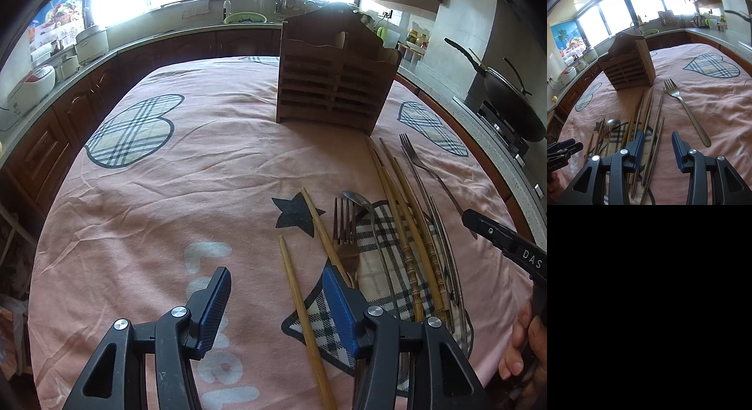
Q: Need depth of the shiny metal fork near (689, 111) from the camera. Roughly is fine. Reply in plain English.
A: Looking through the camera, the shiny metal fork near (689, 111) is about 180 millimeters away.
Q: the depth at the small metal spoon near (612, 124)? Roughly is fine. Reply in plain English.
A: The small metal spoon near (612, 124) appears at a camera distance of 218 millimeters.
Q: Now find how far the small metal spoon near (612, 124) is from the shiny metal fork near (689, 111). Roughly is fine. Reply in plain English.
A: The real-world distance between the shiny metal fork near (689, 111) and the small metal spoon near (612, 124) is approximately 175 millimeters.
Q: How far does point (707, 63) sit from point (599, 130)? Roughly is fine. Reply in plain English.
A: The distance of point (599, 130) from point (707, 63) is about 410 millimeters.
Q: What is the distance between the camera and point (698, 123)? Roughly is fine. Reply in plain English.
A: The image puts point (698, 123) at a depth of 156 millimeters.
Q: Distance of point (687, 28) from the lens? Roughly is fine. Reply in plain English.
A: Point (687, 28) appears at a camera distance of 1109 millimeters.
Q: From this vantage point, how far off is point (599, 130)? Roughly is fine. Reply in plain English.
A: The camera is separated from point (599, 130) by 233 millimeters.
